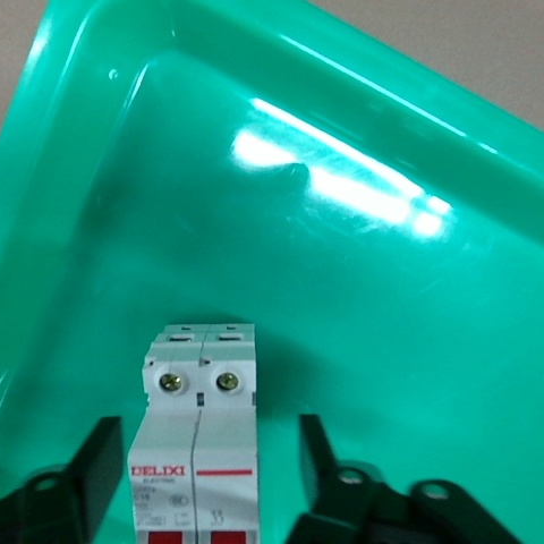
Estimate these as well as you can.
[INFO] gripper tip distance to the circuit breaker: 0.038 m
